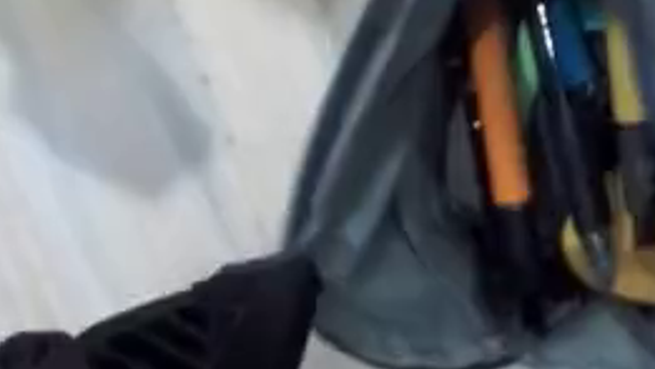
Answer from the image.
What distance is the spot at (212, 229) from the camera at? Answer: approx. 0.327 metres
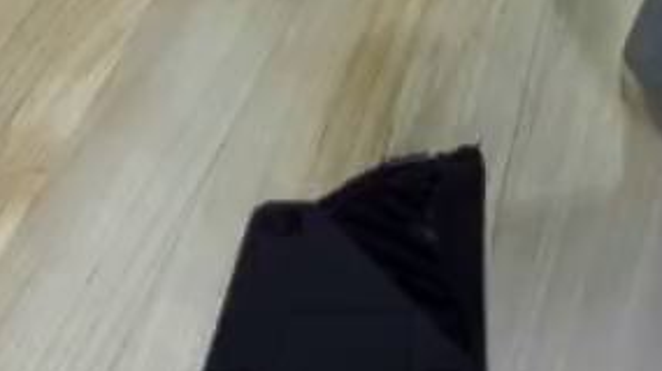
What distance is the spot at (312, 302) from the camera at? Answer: approx. 0.123 metres
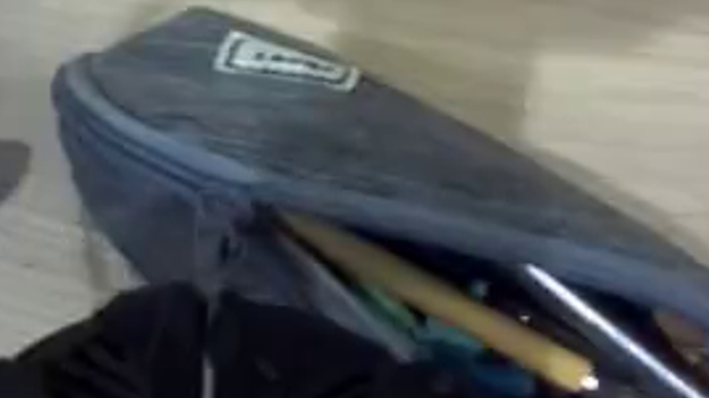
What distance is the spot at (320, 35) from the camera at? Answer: approx. 0.300 metres
